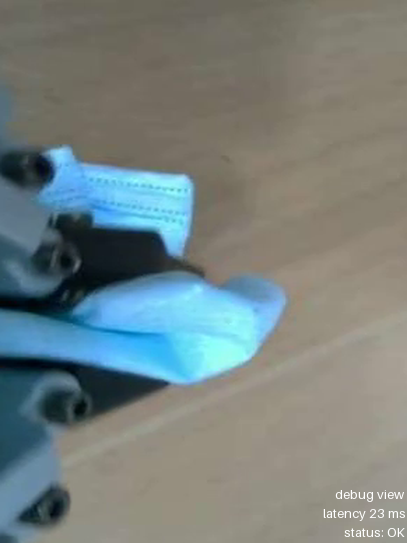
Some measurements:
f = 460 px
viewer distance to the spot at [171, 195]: 14.9 cm.
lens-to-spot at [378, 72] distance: 18.6 cm.
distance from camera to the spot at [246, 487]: 17.5 cm.
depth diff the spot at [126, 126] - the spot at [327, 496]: -4.4 cm.
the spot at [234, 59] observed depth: 16.0 cm.
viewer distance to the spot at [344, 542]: 19.6 cm.
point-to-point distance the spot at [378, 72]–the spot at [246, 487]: 17.1 cm.
